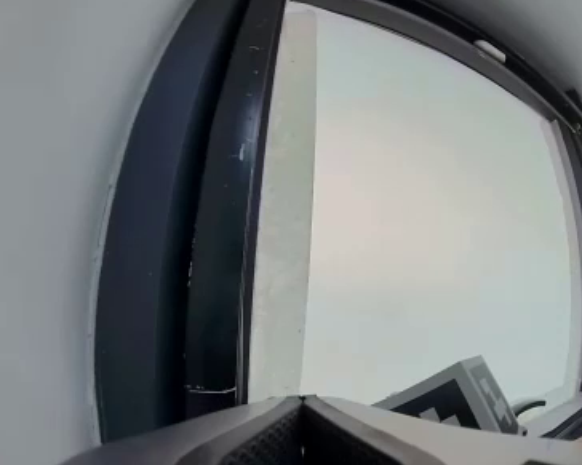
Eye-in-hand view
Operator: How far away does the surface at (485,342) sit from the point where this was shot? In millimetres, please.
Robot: I'd estimate 274 mm.
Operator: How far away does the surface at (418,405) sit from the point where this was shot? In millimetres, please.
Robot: I'd estimate 94 mm.
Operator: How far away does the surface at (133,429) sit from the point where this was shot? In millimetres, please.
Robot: I'd estimate 96 mm.
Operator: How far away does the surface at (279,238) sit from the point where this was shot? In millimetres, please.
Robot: I'd estimate 263 mm.
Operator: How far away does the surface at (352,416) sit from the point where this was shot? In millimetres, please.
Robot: I'd estimate 72 mm.
